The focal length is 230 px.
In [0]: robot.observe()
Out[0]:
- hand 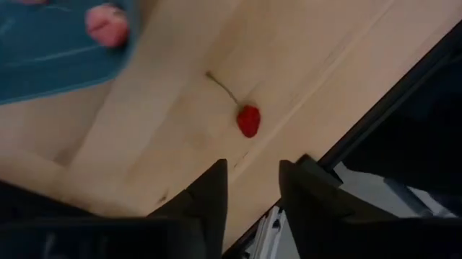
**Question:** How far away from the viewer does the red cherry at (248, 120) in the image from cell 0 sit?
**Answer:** 19.8 cm.

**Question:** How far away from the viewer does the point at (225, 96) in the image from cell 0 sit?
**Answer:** 19.6 cm.

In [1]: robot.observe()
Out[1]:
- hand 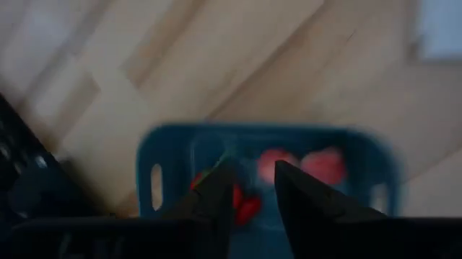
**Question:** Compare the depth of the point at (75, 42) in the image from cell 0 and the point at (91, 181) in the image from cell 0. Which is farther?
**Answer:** The point at (91, 181) in the image from cell 0.

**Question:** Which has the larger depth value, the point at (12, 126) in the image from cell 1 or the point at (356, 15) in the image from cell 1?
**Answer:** The point at (12, 126) in the image from cell 1.

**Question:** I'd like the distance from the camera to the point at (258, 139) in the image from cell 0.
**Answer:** 22.0 cm.

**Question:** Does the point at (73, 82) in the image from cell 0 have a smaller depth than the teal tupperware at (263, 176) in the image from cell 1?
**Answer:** Yes.

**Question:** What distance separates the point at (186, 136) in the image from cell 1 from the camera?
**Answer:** 19.0 cm.

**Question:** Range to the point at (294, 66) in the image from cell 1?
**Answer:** 17.9 cm.

